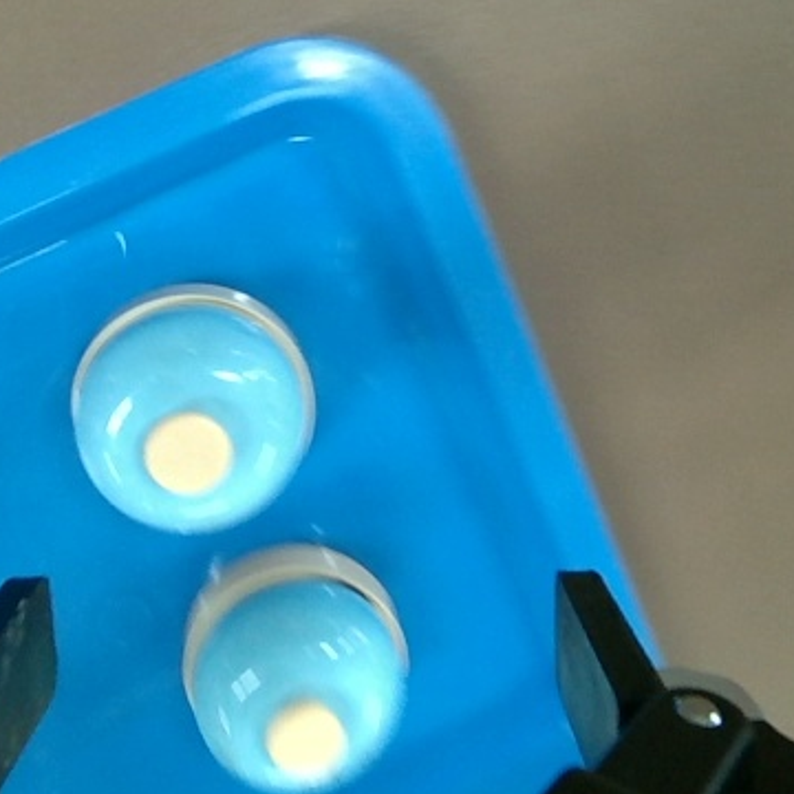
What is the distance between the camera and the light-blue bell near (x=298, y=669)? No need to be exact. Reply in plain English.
That's 222 millimeters.

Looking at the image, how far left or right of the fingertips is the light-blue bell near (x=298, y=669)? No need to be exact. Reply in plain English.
It's 5 millimeters to the left.

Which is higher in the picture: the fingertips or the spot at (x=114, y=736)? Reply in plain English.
The fingertips are higher in the picture.

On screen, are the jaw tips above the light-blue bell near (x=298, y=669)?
Yes.

